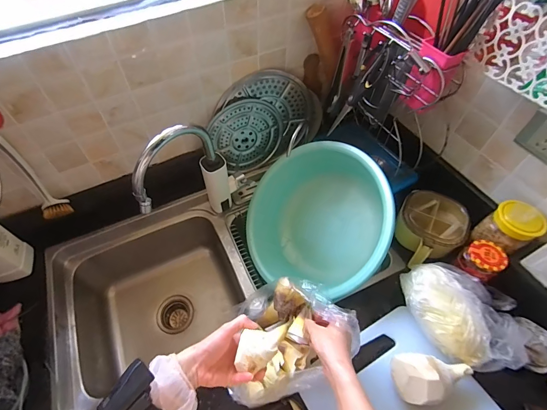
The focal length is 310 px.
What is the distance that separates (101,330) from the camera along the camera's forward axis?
33.28 inches

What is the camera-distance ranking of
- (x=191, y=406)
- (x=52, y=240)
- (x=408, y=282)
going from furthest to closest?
(x=52, y=240), (x=408, y=282), (x=191, y=406)

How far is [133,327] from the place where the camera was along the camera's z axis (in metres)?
0.89

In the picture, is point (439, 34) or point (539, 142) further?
point (539, 142)

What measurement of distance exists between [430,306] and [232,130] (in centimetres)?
58.3

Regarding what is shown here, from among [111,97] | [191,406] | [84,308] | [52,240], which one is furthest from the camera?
[84,308]

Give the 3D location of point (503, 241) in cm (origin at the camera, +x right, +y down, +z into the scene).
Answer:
(45.3, 7.1, 67.3)

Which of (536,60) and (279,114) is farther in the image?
(279,114)

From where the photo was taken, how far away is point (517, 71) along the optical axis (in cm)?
50.7

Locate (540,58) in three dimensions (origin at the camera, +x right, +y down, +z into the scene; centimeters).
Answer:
(38.2, -21.3, 47.5)

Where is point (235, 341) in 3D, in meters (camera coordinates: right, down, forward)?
(-0.064, 0.215, 0.502)

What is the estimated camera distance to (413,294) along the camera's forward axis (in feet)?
2.14

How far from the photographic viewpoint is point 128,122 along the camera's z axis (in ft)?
2.19

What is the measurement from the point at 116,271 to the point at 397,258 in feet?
2.71

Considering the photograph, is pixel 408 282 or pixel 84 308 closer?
pixel 408 282

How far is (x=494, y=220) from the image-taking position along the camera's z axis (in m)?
0.68

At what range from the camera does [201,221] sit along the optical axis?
3.441 ft

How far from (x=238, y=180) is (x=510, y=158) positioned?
60.0 centimetres

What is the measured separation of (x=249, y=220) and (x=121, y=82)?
469 mm

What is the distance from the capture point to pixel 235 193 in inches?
35.14

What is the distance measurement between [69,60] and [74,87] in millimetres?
55

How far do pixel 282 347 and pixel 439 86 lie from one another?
22.12 inches

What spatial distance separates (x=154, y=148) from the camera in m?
0.54
